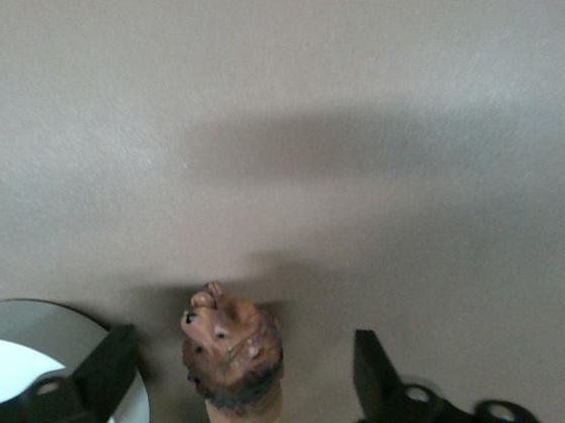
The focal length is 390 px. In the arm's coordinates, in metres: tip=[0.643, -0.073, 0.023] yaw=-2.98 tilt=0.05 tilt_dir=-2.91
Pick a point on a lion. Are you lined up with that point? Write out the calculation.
Lion: pixel (231, 355)
Spot straight below the gripper: (245, 353)
Gap right in the image ≈ -0.004 m
Gap up in the image ≈ 0.020 m
Image right, in the arm's axes = (cos(yaw), sin(yaw)) = (cos(-2.98), sin(-2.98)) = (-0.987, -0.161)
Image up, in the arm's axes = (-sin(yaw), cos(yaw)) = (0.161, -0.987)
Move = gap right × image right + gap up × image up = -0.004 × (-0.987, -0.161) + 0.020 × (0.161, -0.987) = (0.007, -0.019) m
Goal = tip + move = (0.643, -0.073) + (0.007, -0.019) = (0.650, -0.092) m
Distance to move = √(0.007² + (-0.019)²) = 0.02025 m
Lined up (within 0.02 m)? 0.02025 ≥ 0.02, so no
